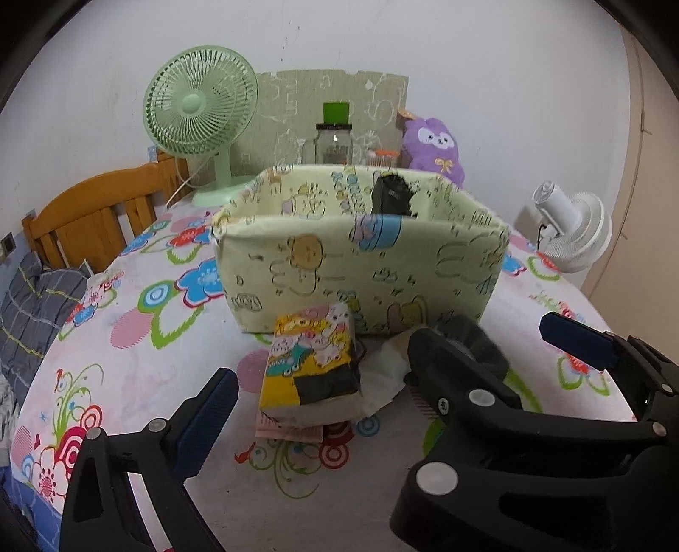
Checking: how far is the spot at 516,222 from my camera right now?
I'd estimate 724 millimeters.
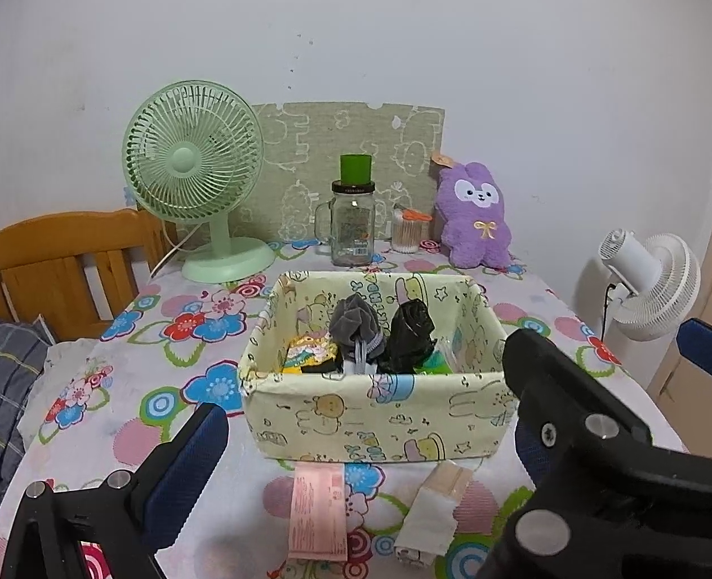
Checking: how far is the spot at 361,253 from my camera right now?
I'd estimate 581 millimeters.
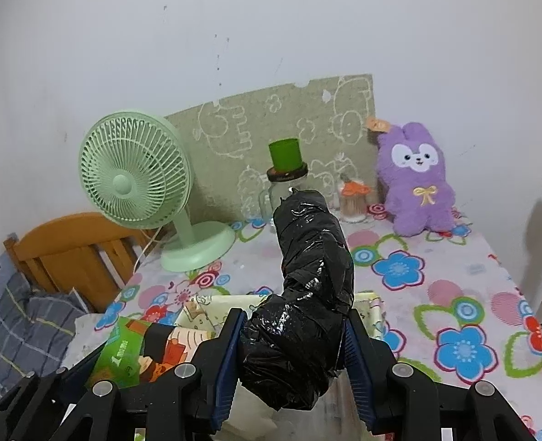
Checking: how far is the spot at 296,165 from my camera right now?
I'd estimate 460 millimeters.
